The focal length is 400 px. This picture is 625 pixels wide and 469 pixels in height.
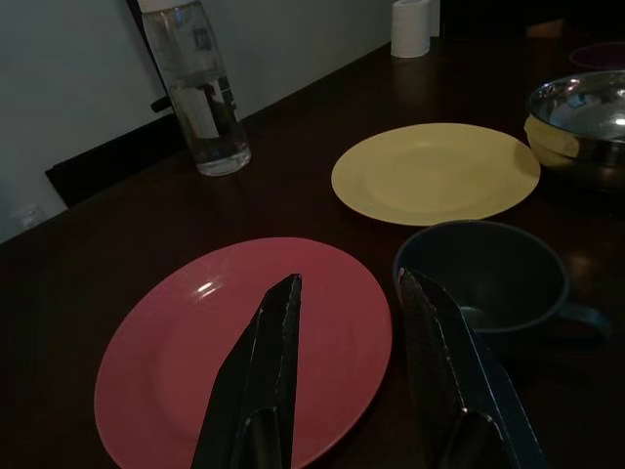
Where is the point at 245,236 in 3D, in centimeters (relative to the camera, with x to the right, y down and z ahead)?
(-7.4, 0.6, 38.7)

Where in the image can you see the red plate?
[176,382]

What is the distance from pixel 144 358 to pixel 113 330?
0.192 ft

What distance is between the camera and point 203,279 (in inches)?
12.87

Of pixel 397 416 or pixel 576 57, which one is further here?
pixel 576 57

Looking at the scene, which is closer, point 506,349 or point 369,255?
point 506,349

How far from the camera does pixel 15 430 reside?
0.830 ft

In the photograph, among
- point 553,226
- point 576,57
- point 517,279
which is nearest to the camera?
point 517,279

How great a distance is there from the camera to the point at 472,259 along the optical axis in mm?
260

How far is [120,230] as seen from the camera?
43.6 cm

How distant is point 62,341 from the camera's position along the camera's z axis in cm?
31.2

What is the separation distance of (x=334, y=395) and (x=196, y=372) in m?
0.100

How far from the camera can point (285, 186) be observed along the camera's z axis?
45.4cm

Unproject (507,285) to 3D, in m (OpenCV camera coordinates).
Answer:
(0.120, 0.036, 0.254)

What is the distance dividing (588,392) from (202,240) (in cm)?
32.9

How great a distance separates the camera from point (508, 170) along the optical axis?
1.278 feet

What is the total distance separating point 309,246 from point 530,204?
20.2 cm

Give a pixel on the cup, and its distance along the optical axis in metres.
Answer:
(487, 284), 0.261 metres

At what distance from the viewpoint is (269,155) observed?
1.727 ft
